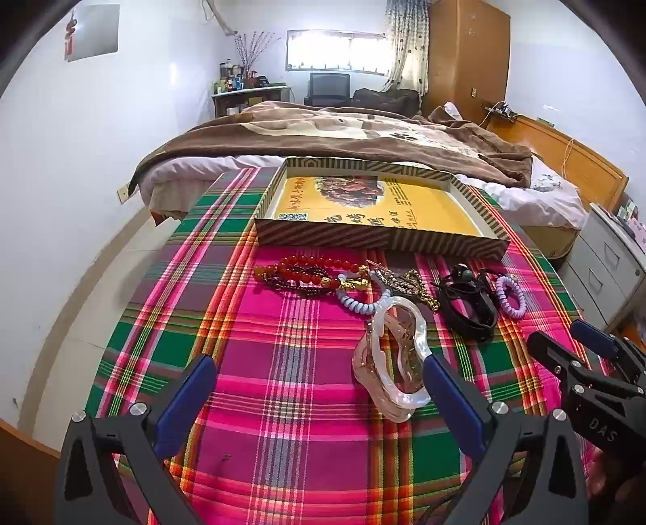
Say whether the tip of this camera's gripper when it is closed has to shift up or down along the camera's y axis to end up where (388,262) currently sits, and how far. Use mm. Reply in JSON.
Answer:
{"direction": "up", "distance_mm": 57}

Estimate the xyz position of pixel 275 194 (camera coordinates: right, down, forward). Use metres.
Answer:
(-0.066, -0.129, 0.344)

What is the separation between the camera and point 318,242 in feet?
0.894

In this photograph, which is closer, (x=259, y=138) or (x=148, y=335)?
(x=148, y=335)

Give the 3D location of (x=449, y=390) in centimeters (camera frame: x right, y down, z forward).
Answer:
(5.0, 4.2, 8.1)

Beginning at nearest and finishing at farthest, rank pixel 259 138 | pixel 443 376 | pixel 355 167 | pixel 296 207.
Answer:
pixel 443 376, pixel 296 207, pixel 355 167, pixel 259 138

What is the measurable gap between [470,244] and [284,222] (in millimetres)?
221

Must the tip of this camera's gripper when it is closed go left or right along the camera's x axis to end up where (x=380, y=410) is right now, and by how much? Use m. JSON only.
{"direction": "right", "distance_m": 0.039}

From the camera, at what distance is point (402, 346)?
0.178 metres

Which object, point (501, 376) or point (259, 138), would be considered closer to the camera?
point (501, 376)

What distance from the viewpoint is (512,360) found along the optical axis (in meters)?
0.173

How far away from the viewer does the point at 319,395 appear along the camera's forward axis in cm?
16.1

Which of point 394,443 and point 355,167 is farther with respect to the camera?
point 355,167

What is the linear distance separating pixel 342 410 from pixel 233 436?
0.251ft

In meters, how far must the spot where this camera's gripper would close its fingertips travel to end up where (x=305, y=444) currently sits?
0.070

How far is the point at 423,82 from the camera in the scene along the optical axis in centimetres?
182.2

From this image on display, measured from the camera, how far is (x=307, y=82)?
2.048 meters

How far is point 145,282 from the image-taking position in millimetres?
230

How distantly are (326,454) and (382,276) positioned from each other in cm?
16.3

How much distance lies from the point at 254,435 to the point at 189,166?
0.714 meters

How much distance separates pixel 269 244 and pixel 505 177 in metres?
1.049

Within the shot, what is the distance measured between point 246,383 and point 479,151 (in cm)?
159.4

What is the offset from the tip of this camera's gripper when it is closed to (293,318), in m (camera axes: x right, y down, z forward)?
(-0.022, -0.004, 0.077)

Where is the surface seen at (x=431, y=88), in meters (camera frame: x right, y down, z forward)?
(1.136, -1.982, 1.755)

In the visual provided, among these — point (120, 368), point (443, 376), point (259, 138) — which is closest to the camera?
point (443, 376)

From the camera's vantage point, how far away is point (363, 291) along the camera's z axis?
0.763 ft

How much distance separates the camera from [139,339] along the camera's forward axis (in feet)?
0.592
